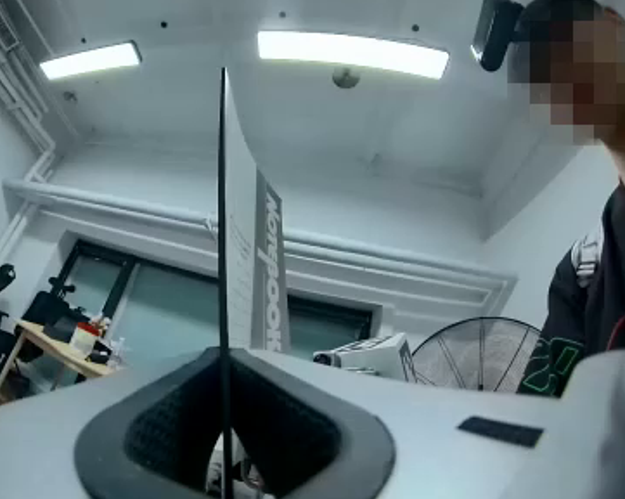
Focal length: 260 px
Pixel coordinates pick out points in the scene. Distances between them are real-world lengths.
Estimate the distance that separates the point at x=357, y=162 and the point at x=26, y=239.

4.09 metres or so.

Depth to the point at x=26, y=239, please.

That's 1.91 metres.

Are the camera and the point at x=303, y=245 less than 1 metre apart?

no

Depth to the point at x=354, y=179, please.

The point at x=354, y=179 sits about 2.74 metres away.

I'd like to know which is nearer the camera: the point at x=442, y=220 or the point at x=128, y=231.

The point at x=128, y=231 is closer to the camera.

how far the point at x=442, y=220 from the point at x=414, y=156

It comes to 0.71 metres.

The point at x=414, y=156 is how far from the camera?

2.74 metres.

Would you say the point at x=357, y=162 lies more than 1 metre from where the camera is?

yes

